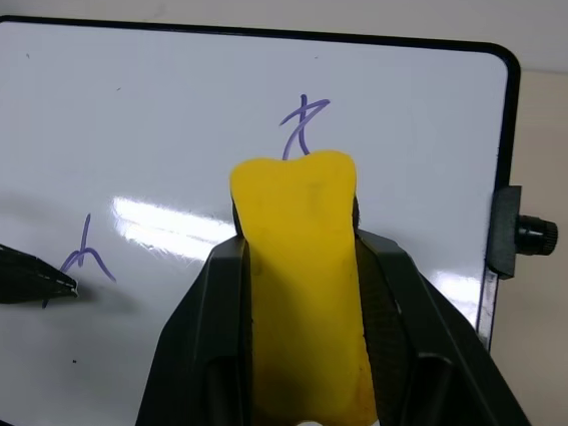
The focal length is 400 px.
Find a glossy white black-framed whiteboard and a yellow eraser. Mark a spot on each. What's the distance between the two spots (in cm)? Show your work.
Glossy white black-framed whiteboard: at (120, 125), depth ≈ 18.8 cm
Yellow eraser: at (312, 372), depth ≈ 8.9 cm
Difference in the image plane ≈ 11.0 cm
Depth difference = 18.8 − 8.9 = 9.9 cm
Total distance = √(difference in the image plane² + depth difference²) = √(11.0² + 9.9²) = 14.8 cm
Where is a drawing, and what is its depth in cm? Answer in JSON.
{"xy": [76, 257], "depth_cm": 17.1}
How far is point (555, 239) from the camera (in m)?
0.127
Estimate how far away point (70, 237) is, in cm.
17.4
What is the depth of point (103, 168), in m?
0.183
